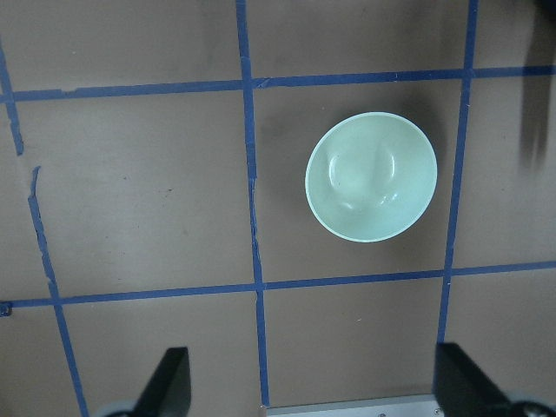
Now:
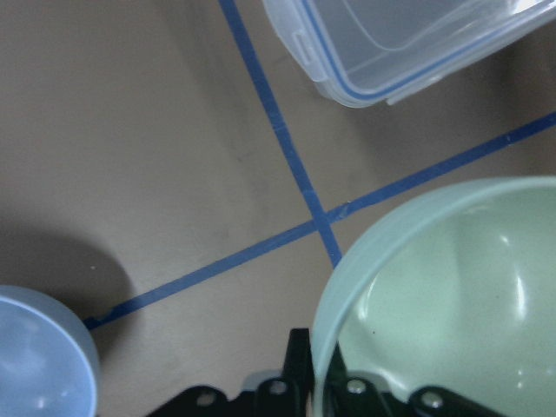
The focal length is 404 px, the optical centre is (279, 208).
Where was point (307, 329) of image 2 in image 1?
on the gripper
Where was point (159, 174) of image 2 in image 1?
out of view
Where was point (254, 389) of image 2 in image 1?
on the gripper
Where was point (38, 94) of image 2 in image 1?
out of view
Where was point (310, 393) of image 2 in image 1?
on the gripper
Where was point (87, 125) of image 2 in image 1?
out of view
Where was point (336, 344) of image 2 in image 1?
on the gripper
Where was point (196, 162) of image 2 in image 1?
out of view
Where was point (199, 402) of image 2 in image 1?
on the gripper
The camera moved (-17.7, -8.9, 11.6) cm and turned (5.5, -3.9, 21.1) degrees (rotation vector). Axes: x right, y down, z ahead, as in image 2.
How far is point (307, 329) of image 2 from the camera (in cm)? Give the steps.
Same point in image 1: it moves with the camera, so can't triangulate
Depth by eye ≈ 15.8 cm
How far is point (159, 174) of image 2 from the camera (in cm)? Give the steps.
Same point in image 1: out of view, so can't triangulate
Depth by eye ≈ 29.6 cm
